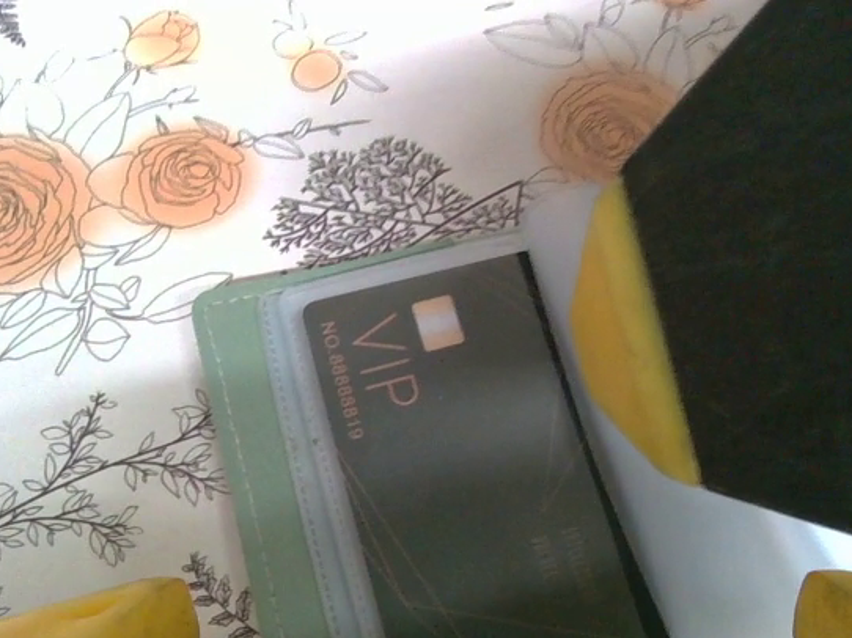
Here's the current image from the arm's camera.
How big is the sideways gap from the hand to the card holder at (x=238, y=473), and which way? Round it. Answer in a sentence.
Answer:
The sideways correction needed to align the end effector with the card holder at (x=238, y=473) is 2 inches to the left.
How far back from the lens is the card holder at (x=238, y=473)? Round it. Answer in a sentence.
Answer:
Looking through the camera, the card holder at (x=238, y=473) is about 5 inches away.
